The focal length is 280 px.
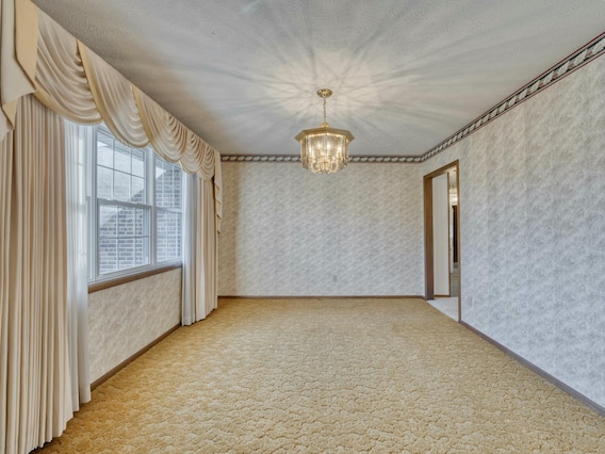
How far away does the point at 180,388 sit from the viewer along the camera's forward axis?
2.35m

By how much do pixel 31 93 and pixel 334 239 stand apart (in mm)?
4136

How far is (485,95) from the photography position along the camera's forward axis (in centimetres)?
269

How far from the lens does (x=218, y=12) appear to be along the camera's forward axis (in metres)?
1.69

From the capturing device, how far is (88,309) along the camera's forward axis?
2.27 meters

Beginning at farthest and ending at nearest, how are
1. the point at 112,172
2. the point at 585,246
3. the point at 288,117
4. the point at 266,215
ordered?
the point at 266,215 > the point at 288,117 > the point at 112,172 > the point at 585,246

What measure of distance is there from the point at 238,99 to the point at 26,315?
2293 millimetres

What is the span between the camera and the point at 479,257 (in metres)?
3.31

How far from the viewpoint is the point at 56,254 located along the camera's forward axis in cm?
186

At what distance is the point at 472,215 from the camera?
348 centimetres

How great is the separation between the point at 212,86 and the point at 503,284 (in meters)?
3.45

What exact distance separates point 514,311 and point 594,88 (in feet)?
6.46

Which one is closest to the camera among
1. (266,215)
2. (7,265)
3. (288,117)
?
(7,265)

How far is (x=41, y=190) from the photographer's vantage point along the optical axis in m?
1.76

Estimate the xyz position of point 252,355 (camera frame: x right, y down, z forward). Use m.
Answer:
(-0.49, 1.30, 2.91)

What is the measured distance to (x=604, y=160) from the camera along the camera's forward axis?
1.84 metres

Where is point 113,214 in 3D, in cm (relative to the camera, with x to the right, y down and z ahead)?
(-176, -11, 275)

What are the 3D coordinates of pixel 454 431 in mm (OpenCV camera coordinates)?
(977, 1307, 1774)

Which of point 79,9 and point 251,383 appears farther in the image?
point 251,383

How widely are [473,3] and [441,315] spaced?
12.2 feet

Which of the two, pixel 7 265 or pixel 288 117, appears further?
pixel 288 117

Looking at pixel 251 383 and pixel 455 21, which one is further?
pixel 251 383

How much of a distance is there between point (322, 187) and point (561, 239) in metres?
3.46
